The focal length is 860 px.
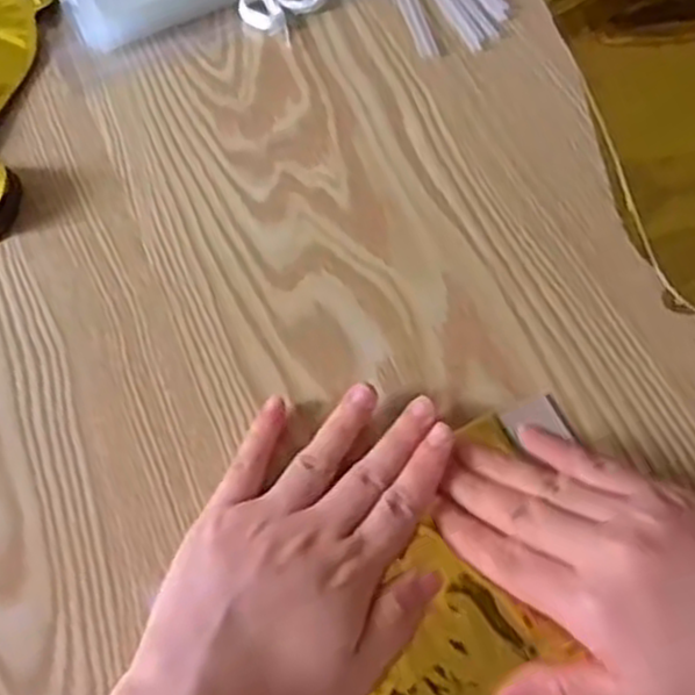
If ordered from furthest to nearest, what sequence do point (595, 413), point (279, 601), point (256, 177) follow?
point (256, 177) > point (595, 413) > point (279, 601)

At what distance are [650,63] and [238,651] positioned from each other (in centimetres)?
37.8

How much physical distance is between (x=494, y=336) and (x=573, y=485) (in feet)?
0.272

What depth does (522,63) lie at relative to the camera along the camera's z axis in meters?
0.476

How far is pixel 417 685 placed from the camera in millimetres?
354

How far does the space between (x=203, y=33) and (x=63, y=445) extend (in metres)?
0.249

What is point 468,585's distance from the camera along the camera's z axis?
1.199 ft

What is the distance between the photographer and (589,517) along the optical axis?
13.67 inches

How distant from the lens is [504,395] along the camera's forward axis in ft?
1.316

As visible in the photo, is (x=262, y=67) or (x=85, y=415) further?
(x=262, y=67)

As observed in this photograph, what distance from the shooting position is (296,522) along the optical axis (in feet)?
1.174

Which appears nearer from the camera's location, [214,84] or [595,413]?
[595,413]

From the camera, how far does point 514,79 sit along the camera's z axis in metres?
0.471

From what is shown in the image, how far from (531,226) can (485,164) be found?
0.140ft

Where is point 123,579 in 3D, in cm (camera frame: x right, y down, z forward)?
(-9.5, 9.6, 37.3)

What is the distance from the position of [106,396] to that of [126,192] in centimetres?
11.3

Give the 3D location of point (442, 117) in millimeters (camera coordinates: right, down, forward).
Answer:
(51, -126, 461)

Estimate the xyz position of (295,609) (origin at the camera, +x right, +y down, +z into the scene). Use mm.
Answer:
(-20, 96, 334)

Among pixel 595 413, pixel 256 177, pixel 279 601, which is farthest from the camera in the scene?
pixel 256 177

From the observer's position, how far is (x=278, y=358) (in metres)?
0.408

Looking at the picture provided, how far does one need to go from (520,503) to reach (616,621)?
0.057 m

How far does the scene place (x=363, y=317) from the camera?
0.414 metres

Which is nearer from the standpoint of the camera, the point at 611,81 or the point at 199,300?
the point at 199,300
